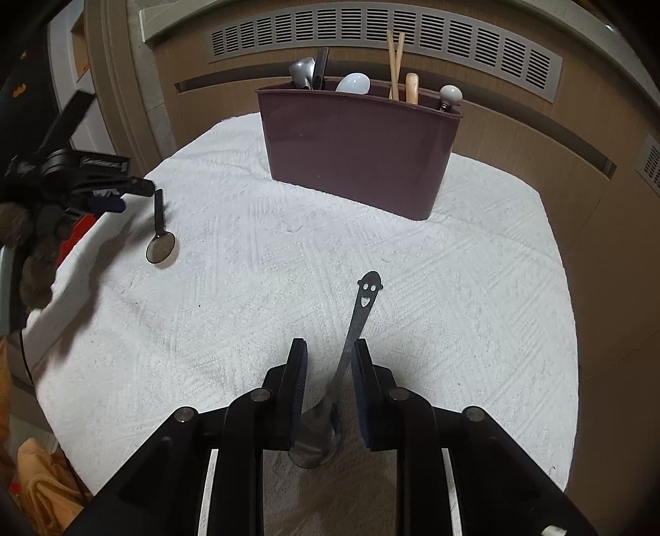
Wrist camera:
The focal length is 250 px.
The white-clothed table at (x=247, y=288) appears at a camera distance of 177 mm.
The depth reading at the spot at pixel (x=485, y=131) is 262 mm.
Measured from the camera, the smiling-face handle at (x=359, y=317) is 163 mm away.
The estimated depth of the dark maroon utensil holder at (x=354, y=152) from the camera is 193 mm.
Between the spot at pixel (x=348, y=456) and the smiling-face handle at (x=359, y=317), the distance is 87 mm.
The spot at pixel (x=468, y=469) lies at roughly 45 mm from the camera.
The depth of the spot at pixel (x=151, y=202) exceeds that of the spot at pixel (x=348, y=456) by 144 mm.
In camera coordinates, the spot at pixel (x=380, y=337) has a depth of 154 mm.
